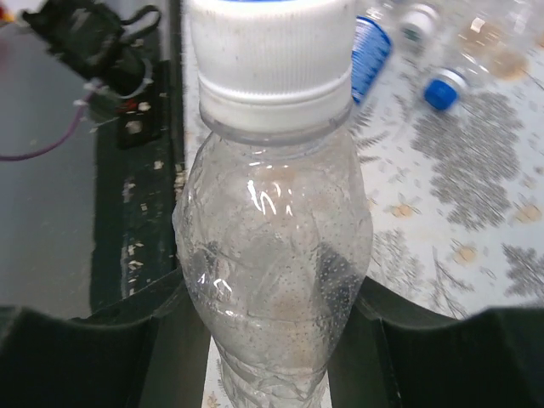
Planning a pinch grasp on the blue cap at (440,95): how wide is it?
2.6 centimeters.

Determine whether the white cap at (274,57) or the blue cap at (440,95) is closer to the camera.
The white cap.

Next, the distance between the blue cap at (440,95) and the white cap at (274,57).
28.3 centimeters.

